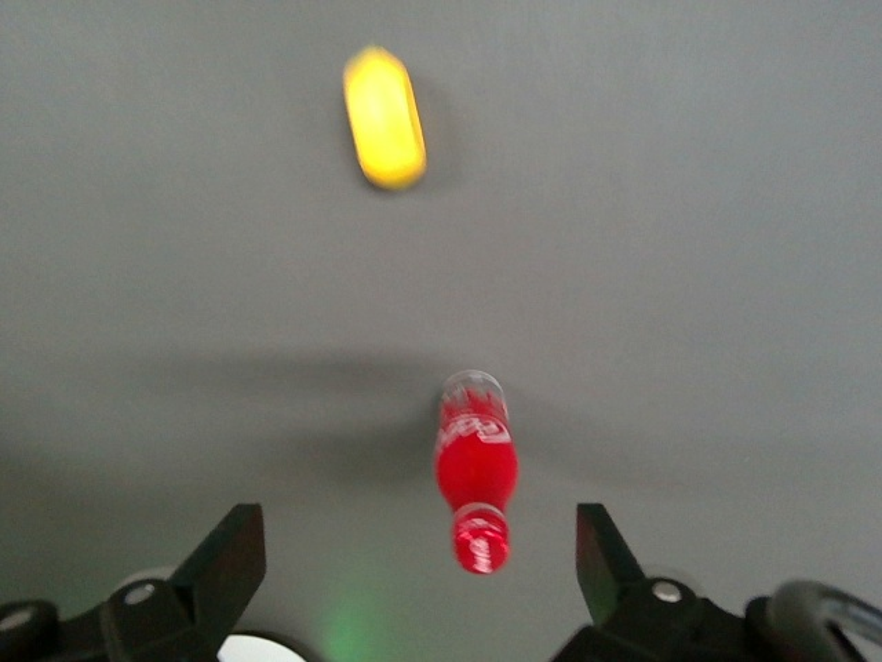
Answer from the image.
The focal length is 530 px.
Input: What left-right shift would put the TCP in line with the coke bottle near [476, 462]?
Output: Right by 2.4 centimeters
Input: With depth held fixed, what translation aligns the gripper with the spot near [383, 116]?
Output: Left by 2.9 centimeters, then up by 15.9 centimeters
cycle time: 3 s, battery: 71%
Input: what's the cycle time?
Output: 3 s
Input: How far must you still advance to be level with the spot near [383, 116]?
Output: 18.2 centimeters
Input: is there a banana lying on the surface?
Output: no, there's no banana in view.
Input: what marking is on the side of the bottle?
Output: white lettering
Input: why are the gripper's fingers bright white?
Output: they're not, they're black
